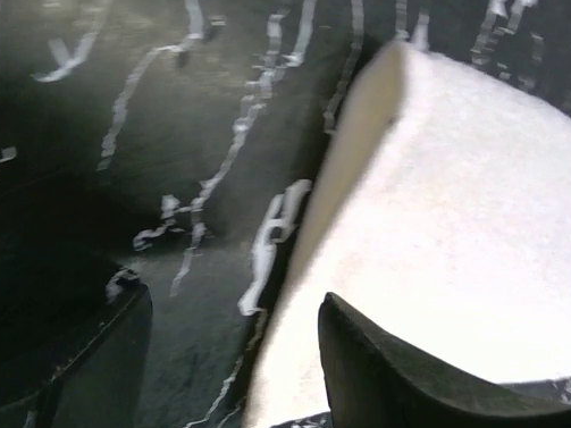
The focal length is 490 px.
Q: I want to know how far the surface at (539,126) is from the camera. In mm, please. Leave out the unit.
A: 217
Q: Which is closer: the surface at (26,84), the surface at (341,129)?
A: surface at (26,84)
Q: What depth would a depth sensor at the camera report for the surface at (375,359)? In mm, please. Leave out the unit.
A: 92
